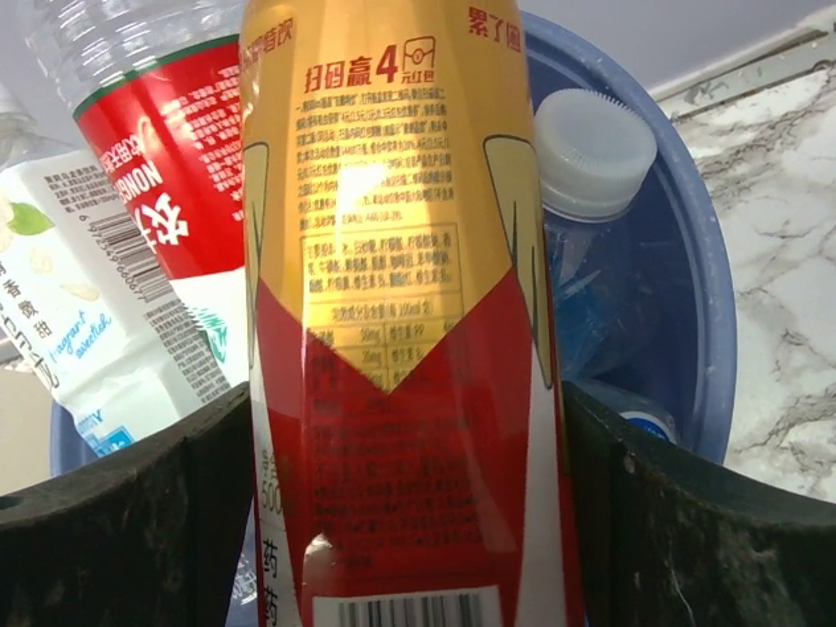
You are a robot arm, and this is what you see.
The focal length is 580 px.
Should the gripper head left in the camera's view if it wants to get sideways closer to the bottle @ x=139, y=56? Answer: yes
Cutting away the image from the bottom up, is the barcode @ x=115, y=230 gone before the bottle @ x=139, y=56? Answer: yes
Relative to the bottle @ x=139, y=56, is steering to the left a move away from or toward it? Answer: toward
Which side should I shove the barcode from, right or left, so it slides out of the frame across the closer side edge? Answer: right
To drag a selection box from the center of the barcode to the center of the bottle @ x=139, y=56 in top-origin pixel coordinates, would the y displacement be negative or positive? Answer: negative
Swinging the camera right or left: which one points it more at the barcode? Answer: left
